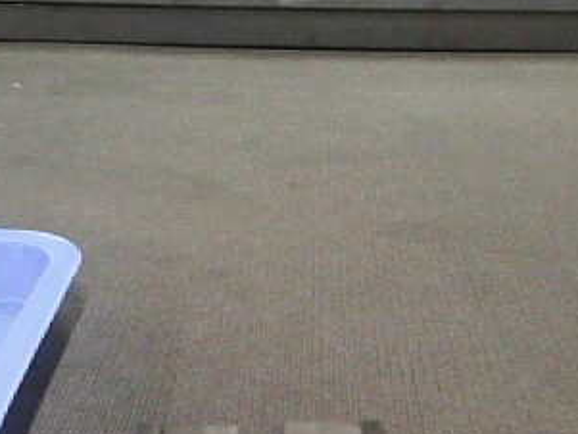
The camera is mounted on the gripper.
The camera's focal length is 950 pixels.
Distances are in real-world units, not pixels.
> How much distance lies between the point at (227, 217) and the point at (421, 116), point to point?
About 0.271 m, straight-line.
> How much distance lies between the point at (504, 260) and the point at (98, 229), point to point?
About 0.236 m, straight-line.
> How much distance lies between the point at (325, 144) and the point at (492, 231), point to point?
About 0.193 m, straight-line.
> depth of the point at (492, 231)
0.570 m from the camera.
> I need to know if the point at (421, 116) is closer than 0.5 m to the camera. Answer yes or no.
No.
